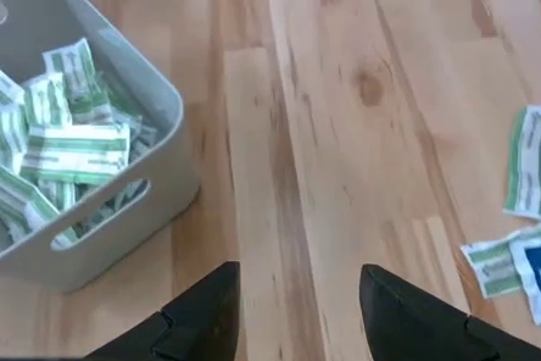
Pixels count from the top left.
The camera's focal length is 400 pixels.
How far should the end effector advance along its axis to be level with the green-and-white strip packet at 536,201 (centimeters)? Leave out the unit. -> 14.4
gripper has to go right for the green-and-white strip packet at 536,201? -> Yep.
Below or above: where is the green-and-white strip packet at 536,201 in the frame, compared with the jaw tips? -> Above.
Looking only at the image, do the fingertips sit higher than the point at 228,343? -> Yep.
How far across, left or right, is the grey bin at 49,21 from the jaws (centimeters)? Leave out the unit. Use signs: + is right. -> -17.4
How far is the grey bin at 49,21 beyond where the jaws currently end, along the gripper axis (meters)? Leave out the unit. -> 0.223
